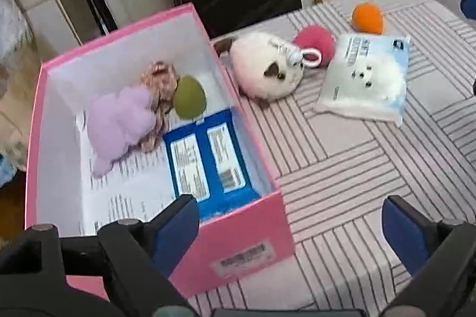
### If you numbered the lilac plush located at <120, 122> and the cat plush located at <266, 70> from left to right, which would get number 1: the lilac plush located at <120, 122> or the cat plush located at <266, 70>?
The lilac plush.

### If a robot sorting these two by position mixed up its rule and ordered them right-to-left instead of left-to-right, which comes first, the cat plush located at <266, 70> or the lilac plush located at <120, 122>?
The cat plush.

